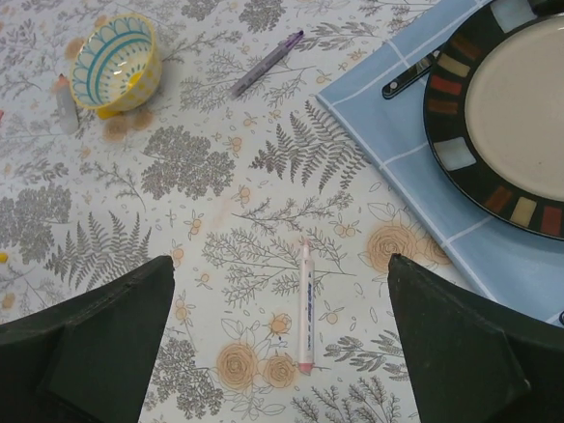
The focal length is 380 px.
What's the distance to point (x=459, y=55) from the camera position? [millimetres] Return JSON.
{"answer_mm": 318}
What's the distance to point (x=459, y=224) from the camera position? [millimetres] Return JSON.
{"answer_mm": 293}
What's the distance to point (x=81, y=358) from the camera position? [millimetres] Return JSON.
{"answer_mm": 82}
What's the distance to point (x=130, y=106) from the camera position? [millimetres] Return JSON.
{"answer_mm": 440}
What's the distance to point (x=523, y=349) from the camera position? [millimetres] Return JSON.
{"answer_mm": 65}
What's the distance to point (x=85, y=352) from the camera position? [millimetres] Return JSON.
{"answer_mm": 84}
